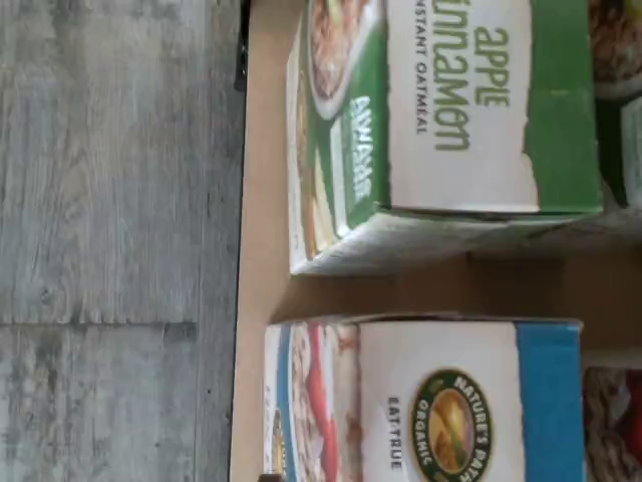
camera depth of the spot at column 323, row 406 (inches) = 7.2
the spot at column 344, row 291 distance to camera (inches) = 14.0
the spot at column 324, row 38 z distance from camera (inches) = 8.6
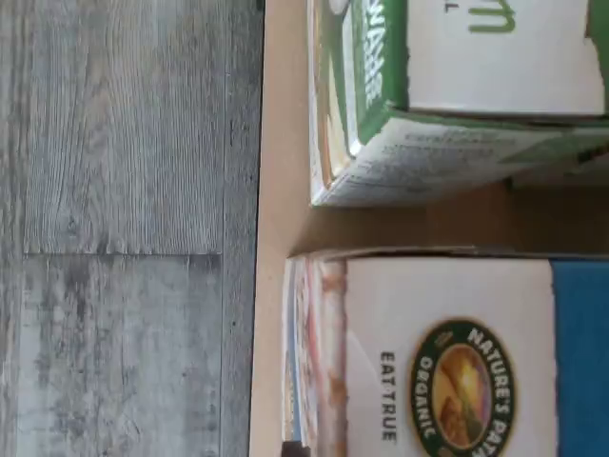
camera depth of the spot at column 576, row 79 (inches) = 4.6
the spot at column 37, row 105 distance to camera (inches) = 15.5
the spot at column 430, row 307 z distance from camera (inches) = 4.3
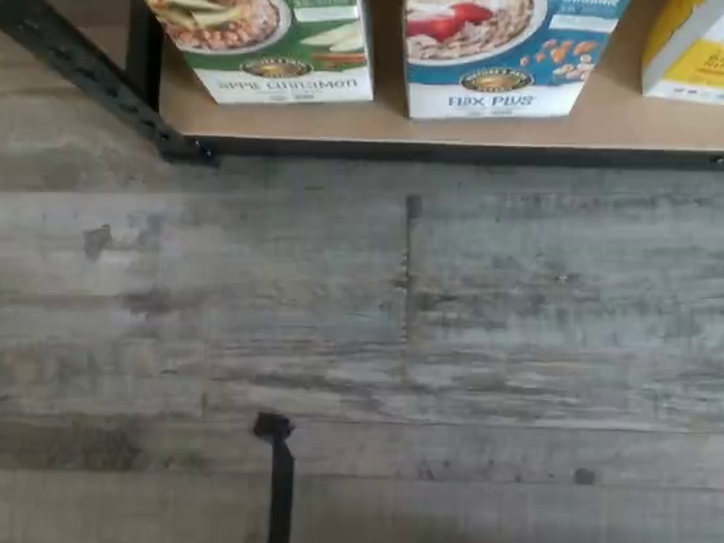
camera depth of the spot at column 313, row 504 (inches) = 27.2
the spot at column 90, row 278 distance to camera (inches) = 28.5
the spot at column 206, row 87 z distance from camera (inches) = 23.6
